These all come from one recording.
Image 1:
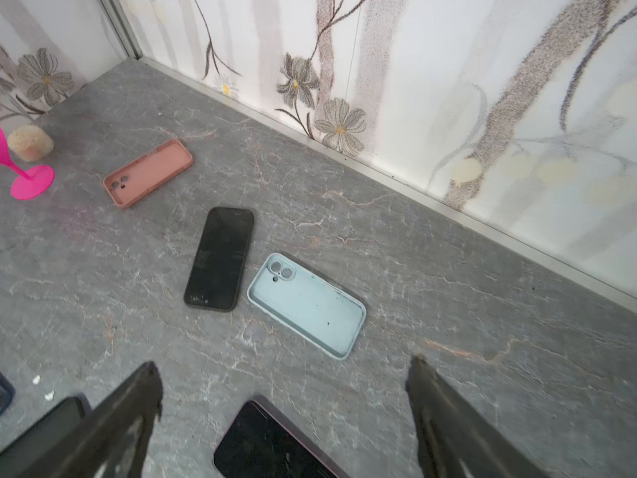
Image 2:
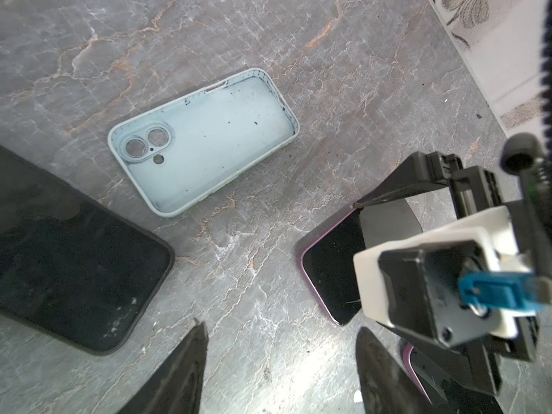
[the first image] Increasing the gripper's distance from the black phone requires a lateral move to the right.
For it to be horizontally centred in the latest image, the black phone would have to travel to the right.
